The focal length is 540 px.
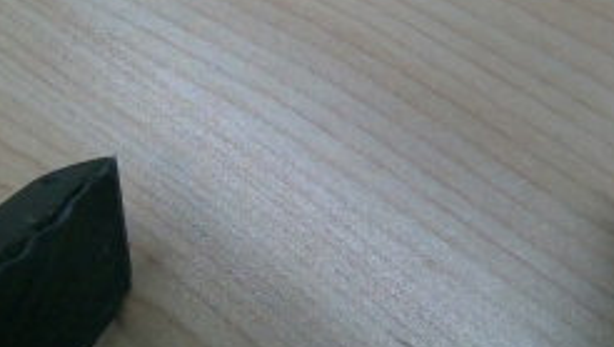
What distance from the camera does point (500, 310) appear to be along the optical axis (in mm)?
92

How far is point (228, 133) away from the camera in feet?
0.359

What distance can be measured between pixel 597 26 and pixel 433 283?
70mm

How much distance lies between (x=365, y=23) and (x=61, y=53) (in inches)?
2.63

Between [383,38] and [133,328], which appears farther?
[383,38]

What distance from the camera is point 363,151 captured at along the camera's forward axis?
4.17 inches

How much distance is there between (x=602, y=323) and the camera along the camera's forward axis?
90 mm

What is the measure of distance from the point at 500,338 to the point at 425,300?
14mm

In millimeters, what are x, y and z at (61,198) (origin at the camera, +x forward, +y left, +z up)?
(71, 31, -3)

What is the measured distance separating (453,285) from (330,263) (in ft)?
0.071

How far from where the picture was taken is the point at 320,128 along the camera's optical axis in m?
0.108

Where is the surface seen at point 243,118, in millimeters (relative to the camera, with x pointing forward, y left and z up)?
(111, 13, 11)

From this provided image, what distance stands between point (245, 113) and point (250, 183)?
15 mm

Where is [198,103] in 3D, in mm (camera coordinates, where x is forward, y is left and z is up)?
(113, 22, 14)

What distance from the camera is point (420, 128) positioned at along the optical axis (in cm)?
10.7

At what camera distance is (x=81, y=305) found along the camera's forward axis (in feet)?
0.243

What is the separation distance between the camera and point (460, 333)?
0.091m

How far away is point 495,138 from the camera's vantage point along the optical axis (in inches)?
4.14

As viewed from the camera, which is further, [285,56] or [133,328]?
[285,56]

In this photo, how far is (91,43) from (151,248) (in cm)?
5.0
